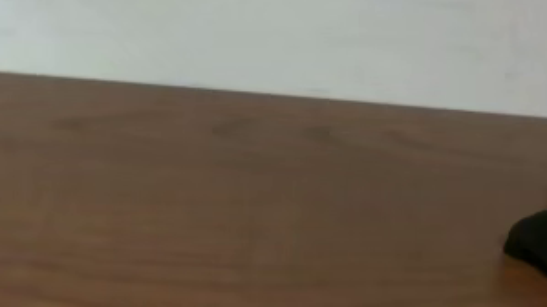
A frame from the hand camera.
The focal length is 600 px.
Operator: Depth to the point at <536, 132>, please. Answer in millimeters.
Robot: around 607 mm
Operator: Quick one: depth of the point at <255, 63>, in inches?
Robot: around 23.0 in
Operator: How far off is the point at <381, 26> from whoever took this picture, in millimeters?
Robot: around 571 mm
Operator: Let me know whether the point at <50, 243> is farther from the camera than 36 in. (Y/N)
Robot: N
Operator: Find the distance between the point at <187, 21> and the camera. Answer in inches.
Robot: around 22.1 in
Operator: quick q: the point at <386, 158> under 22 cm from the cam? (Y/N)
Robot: N
